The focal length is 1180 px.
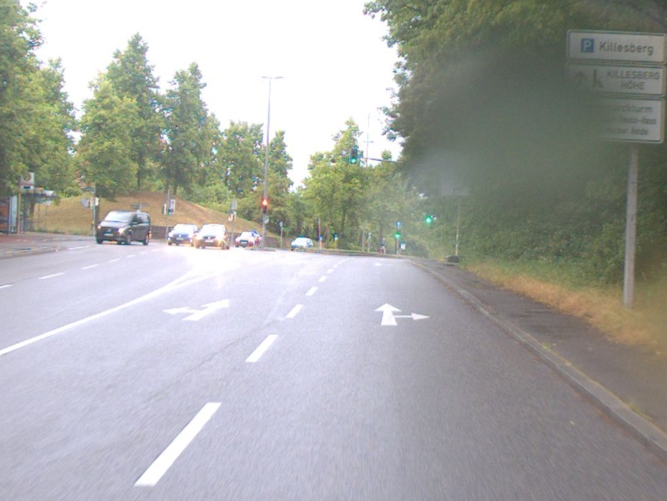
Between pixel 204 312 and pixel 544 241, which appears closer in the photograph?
pixel 204 312

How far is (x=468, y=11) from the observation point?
727 inches

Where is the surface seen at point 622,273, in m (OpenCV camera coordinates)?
(5.85, 0.43, 23.66)

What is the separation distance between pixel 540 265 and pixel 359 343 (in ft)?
39.4

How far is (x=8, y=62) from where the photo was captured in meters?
43.3

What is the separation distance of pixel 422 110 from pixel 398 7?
10.8 metres

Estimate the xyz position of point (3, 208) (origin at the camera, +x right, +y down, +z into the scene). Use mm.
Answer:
(-18732, -2324, 68180)

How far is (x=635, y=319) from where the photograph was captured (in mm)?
14930

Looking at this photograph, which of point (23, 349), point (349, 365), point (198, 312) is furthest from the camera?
point (198, 312)

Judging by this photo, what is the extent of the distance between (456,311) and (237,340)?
6585 mm

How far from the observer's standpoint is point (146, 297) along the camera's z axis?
886 inches

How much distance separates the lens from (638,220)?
991 inches

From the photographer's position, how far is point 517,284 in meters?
26.2

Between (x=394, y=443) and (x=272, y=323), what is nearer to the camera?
(x=394, y=443)

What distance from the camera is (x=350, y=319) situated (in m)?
18.6

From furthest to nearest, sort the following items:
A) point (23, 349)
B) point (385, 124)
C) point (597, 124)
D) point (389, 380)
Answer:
point (385, 124)
point (597, 124)
point (23, 349)
point (389, 380)

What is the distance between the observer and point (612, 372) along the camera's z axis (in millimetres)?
11181

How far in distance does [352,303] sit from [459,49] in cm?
544

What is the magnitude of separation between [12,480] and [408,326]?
35.4 feet

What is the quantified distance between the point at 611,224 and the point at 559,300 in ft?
15.7

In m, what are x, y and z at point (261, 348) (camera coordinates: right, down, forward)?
(-0.85, 1.11, 14.15)

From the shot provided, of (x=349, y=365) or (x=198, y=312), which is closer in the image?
(x=349, y=365)

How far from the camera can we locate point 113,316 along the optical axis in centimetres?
1830
